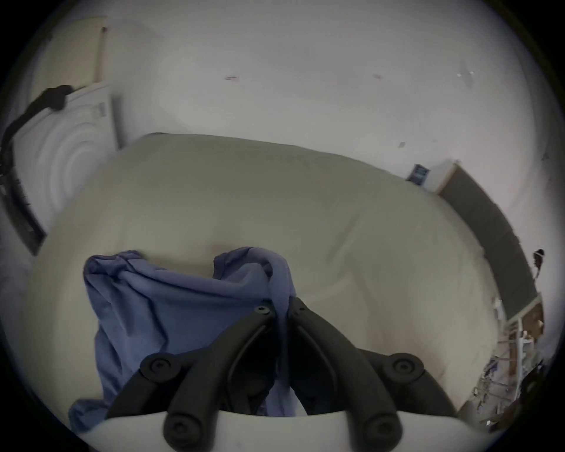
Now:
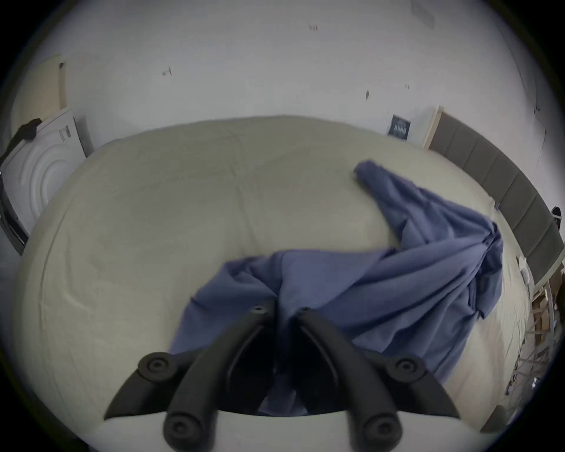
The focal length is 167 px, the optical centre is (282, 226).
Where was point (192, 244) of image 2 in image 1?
[331, 302]
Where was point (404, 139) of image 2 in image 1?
[420, 184]
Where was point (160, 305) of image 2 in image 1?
hidden
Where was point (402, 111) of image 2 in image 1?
[425, 161]
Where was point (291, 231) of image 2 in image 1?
[376, 292]
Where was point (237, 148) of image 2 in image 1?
[321, 204]
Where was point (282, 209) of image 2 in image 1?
[369, 276]
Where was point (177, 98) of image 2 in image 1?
[231, 106]
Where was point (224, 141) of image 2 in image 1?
[305, 189]
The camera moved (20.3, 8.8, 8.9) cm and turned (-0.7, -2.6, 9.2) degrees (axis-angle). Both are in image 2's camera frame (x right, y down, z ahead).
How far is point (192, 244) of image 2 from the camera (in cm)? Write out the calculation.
Same point in image 1: (331, 302)
Lens distortion: too large to triangulate
Estimated depth ≈ 15.7 cm
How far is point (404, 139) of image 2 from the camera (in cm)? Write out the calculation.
Same point in image 1: (420, 184)
Lens distortion: too large to triangulate
Estimated depth ≈ 80.8 cm
